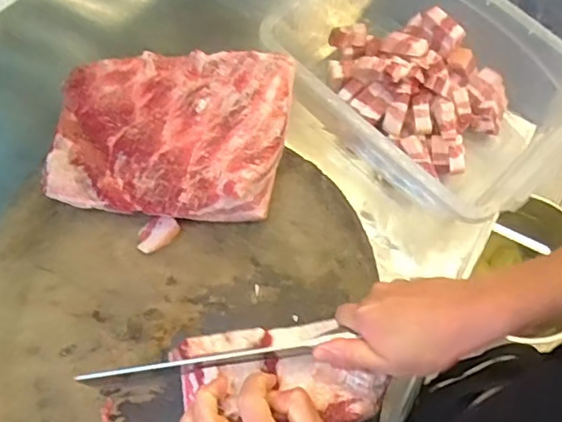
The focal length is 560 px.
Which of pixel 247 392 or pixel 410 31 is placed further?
pixel 410 31

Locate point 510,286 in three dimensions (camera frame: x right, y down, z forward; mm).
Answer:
(160, 52, 389)

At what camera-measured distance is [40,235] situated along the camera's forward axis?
566 mm

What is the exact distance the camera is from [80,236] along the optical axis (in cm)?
56.5

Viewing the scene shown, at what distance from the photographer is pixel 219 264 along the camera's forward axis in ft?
1.816

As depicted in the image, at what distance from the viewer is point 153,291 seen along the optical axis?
546 mm

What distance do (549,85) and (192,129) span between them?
400 millimetres

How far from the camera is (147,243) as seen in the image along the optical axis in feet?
1.819

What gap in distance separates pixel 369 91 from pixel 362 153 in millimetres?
73

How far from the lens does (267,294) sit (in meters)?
0.542

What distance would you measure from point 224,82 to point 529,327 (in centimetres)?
34.7

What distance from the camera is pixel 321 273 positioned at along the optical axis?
0.550 m

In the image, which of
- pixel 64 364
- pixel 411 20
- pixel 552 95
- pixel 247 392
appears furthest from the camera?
pixel 411 20

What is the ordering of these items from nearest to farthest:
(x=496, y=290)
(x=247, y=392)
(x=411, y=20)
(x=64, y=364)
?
1. (x=496, y=290)
2. (x=247, y=392)
3. (x=64, y=364)
4. (x=411, y=20)

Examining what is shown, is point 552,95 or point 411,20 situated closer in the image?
point 552,95

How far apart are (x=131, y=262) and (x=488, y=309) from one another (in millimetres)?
336

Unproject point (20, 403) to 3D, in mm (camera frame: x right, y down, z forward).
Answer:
(-238, 176, 510)

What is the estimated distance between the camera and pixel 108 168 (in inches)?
21.53

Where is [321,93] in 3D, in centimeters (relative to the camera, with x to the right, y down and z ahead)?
(4.3, -12.6, 59.7)

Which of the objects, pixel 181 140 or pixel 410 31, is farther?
pixel 410 31

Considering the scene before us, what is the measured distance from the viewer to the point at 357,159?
0.679 m

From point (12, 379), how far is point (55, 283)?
3.73 inches

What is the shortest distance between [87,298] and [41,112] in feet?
0.928
